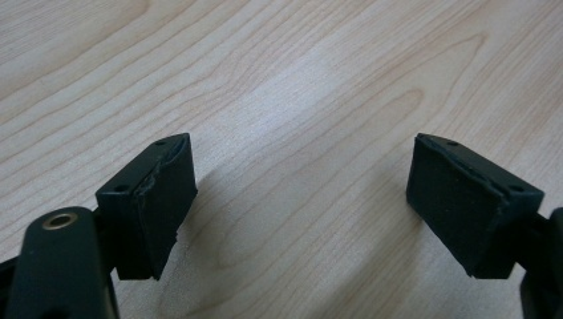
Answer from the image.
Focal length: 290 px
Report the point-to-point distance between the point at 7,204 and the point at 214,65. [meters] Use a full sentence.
The distance of the point at 7,204 from the point at 214,65 is about 0.092 metres.

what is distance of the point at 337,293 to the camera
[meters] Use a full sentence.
The depth of the point at 337,293 is 0.092 metres.

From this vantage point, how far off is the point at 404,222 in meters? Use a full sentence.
The estimated depth of the point at 404,222 from the camera is 0.100 metres.

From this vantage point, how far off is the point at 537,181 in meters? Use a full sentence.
The depth of the point at 537,181 is 0.106 metres.

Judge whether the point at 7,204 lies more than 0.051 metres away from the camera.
Yep

